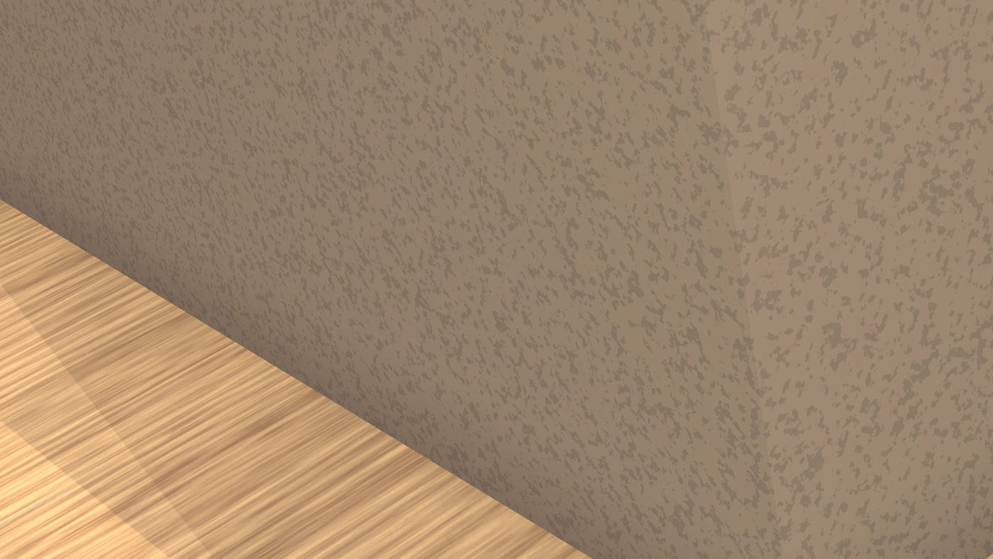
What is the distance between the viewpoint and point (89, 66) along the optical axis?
684 millimetres

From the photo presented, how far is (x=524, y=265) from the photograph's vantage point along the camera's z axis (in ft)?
1.637

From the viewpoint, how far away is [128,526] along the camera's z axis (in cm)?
59.3

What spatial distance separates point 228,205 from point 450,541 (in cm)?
14.2

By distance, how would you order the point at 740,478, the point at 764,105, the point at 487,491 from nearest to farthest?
the point at 764,105 < the point at 740,478 < the point at 487,491

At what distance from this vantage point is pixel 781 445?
1.468 feet

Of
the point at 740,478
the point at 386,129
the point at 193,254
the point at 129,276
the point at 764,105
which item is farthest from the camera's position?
the point at 129,276

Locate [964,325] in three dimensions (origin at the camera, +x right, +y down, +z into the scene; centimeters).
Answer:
(10.9, 1.1, 47.4)

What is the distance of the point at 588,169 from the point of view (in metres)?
0.457

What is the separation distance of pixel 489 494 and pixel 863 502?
13.1cm

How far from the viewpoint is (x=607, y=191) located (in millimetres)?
454

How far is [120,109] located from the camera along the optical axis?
676 millimetres

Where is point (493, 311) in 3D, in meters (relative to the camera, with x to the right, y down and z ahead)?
(-0.001, 0.008, 0.522)

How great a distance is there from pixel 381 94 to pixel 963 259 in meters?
0.153

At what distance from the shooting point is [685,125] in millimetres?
420

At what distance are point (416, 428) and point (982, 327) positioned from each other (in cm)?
18.0

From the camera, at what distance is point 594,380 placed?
0.494 metres

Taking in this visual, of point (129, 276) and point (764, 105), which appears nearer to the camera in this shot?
point (764, 105)

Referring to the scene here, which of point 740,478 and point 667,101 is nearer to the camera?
point 667,101

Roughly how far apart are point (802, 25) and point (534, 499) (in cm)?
18.0

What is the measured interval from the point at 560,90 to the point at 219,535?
0.639 feet

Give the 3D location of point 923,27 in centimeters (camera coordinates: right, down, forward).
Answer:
(9.1, -5.4, 43.7)
